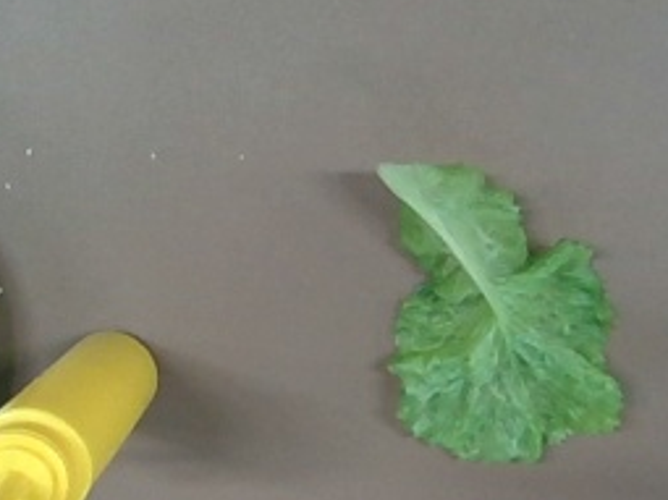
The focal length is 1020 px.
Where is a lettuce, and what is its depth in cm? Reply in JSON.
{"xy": [496, 328], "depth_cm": 49.7}
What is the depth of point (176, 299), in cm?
51.1
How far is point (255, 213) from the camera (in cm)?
49.8
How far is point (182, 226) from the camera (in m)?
0.500
